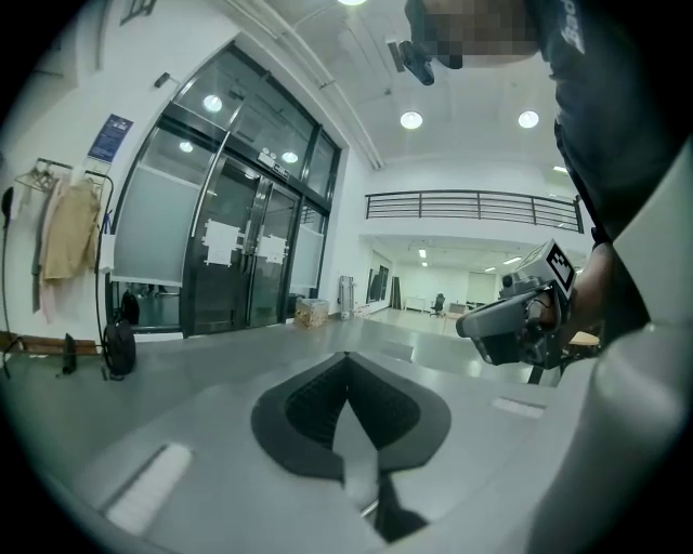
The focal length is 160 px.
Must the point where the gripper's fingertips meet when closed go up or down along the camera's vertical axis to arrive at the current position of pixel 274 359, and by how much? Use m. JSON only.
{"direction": "down", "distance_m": 0.875}

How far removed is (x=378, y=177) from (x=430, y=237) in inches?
97.23

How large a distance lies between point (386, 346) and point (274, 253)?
213.5cm

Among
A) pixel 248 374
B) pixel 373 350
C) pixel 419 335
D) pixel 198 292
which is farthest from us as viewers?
pixel 419 335

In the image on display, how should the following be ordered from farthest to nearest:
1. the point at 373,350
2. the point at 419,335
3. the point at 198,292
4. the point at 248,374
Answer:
the point at 419,335 > the point at 373,350 > the point at 198,292 > the point at 248,374

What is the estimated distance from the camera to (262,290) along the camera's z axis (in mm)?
2379

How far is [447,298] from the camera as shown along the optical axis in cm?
563.5

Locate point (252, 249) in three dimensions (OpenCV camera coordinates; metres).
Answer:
(-1.339, -0.357, 2.152)

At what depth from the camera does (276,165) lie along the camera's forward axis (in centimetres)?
218.5

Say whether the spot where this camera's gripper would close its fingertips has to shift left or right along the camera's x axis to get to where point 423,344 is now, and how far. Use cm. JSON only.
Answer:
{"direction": "right", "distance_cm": 140.9}

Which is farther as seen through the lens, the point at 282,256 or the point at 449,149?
the point at 449,149

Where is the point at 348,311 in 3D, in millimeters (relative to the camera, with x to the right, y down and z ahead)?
(51, 897, 3891)

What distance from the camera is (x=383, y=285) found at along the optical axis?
6240mm

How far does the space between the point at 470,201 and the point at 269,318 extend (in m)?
4.945

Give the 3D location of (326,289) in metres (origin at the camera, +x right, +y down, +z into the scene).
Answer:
(-0.419, 0.328, 3.468)

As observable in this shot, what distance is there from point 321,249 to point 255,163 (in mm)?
2138

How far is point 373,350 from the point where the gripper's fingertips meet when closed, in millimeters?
2459

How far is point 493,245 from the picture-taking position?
3114 mm

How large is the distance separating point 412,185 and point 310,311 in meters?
4.060

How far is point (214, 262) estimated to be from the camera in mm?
1711

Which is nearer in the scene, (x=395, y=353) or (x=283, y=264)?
(x=395, y=353)

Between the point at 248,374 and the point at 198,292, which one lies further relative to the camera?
the point at 198,292

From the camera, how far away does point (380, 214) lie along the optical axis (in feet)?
14.199

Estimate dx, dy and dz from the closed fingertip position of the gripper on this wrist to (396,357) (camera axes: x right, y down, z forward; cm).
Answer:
(41.0, 63.5, 111.6)

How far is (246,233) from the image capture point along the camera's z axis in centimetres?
202.9

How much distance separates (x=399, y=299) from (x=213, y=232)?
20.546 ft

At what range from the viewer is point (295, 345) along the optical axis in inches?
79.46
